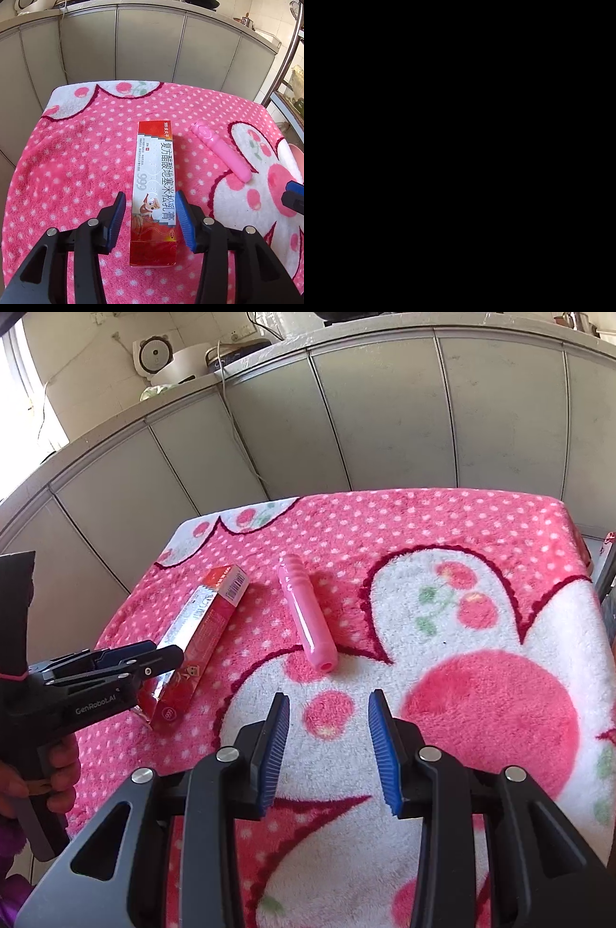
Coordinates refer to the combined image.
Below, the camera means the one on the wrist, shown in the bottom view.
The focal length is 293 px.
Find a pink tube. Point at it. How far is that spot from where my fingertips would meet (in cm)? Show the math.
Where the fingertips would meet: pixel (330, 705), depth ≈ 12.9 cm
Pink tube: pixel (308, 621), depth ≈ 20.2 cm
Forward = object depth − fingertip depth = 20.2 − 12.9 = 7.3 cm
Right of the fingertips ≈ -1.5 cm
Down from the fingertips ≈ -3.9 cm
Total distance = √(forward² + right² + down²) = √(7.3² + (-1.5)² + (-3.9)²) = 8.4 cm
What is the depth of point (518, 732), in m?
0.128
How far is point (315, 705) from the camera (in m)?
0.181
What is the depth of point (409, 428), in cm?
75.4
